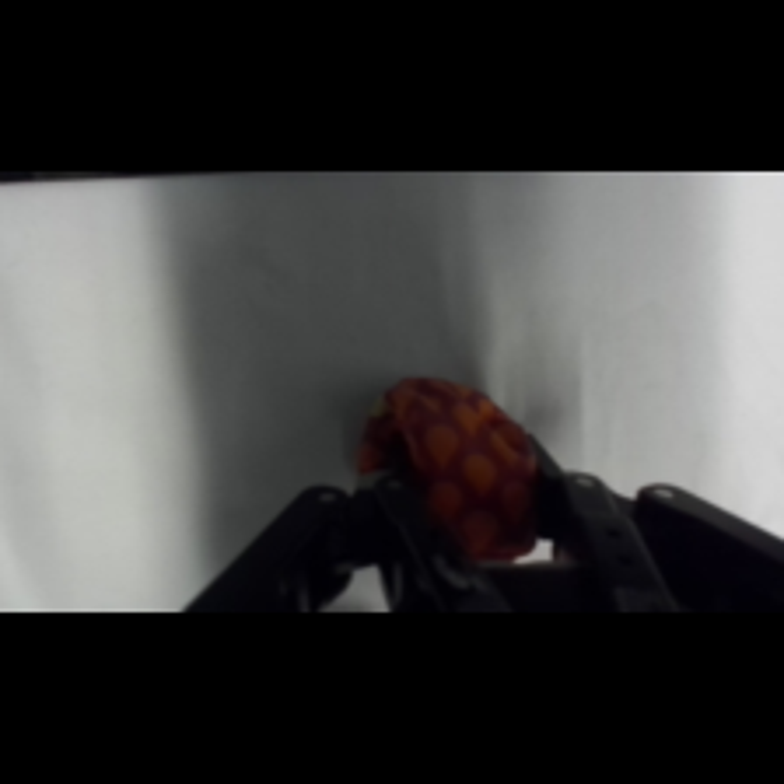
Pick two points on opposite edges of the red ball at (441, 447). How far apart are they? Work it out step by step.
Actual size ~ 6.0 cm
Edges: (381, 399), (534, 522)
Size in the image = sqrt((534 - 381)**2 + (522 - 399)**2) = 196 px
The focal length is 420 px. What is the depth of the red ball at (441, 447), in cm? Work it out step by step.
Depth = focal length * actual size / size in the image = 420 * 6.0 / 196 = 12.9 cm
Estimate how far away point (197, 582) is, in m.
0.162
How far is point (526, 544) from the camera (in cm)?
12.2
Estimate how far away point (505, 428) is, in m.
0.133
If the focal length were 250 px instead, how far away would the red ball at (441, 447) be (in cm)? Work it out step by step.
Depth = focal length * actual size / size in the image = 250 * 6.0 / 196 = 7.7 cm
